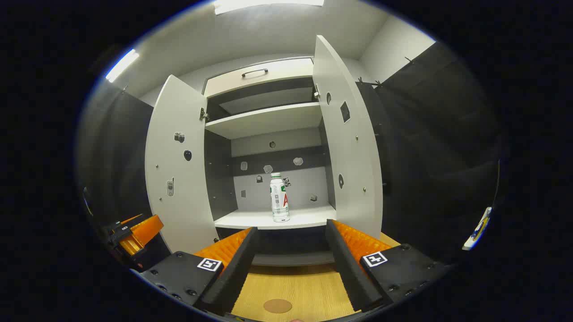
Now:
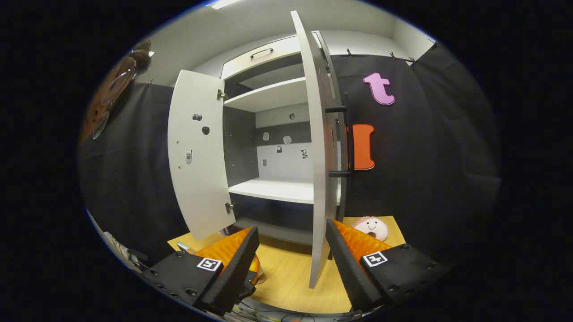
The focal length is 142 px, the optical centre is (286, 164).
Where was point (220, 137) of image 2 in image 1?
[202, 164]
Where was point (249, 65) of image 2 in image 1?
[237, 85]
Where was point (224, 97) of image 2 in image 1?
[206, 118]
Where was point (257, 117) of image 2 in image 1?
[233, 145]
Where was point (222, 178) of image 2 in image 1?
[206, 211]
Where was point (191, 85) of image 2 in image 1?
[176, 97]
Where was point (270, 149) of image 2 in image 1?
[249, 179]
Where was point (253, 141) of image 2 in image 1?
[230, 171]
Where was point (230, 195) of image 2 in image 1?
[216, 230]
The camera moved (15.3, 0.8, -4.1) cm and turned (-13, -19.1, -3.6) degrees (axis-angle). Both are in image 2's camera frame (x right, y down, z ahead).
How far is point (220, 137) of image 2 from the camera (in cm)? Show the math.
Match in image 1: (202, 164)
Lens distortion: too large to triangulate
Estimated depth ≈ 60.2 cm
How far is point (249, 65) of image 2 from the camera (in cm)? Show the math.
Match in image 1: (237, 85)
Lens distortion: too large to triangulate
Estimated depth ≈ 48.5 cm
